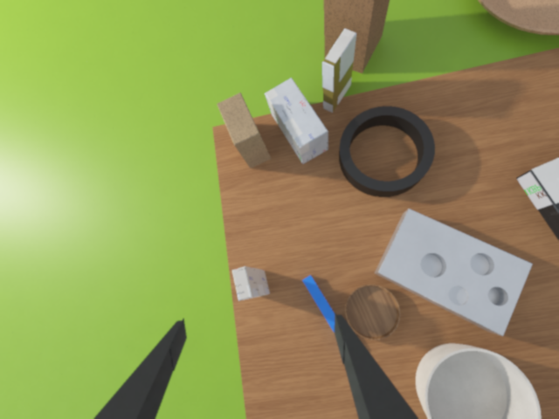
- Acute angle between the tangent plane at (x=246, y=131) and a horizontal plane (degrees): 0°
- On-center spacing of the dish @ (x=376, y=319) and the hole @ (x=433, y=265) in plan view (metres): 0.07 metres
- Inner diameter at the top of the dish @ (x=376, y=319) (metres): 0.05 metres
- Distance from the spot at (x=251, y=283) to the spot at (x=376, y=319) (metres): 0.14 metres
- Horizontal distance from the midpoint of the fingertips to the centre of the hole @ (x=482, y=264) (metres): 0.18 metres
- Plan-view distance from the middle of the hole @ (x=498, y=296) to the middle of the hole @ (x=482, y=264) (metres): 0.03 metres
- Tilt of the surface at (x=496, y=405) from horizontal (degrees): 0°
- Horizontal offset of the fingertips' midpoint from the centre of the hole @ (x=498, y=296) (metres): 0.18 metres
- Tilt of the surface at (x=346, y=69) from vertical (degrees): 0°
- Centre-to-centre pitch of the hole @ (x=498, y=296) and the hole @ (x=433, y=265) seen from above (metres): 0.06 metres
